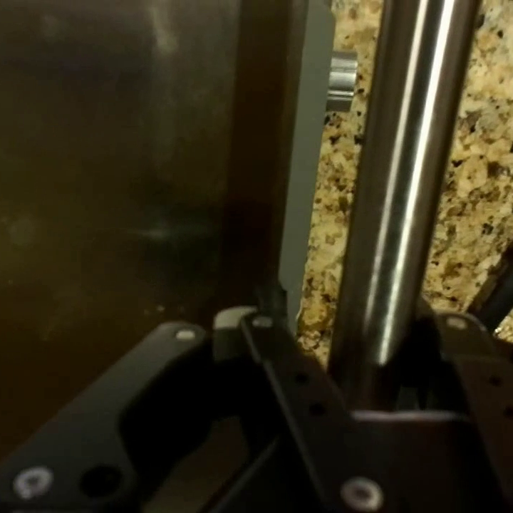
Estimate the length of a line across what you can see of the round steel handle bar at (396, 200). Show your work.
Actual size ~ 1.9 cm
Edges: (355, 193), (436, 207)
Size in the image = sqrt((436 - 355)**2 + (207 - 193)**2) = 82 px
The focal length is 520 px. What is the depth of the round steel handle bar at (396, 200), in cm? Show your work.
Distance from the camera = focal length * actual size / size in the image = 520 * 1.9 / 82 = 12.0 cm
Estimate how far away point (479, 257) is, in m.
0.37
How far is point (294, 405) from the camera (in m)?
0.09
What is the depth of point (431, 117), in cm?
11.3
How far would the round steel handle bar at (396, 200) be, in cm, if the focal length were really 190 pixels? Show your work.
Distance from the camera = focal length * actual size / size in the image = 190 * 1.9 / 82 = 4.4 cm
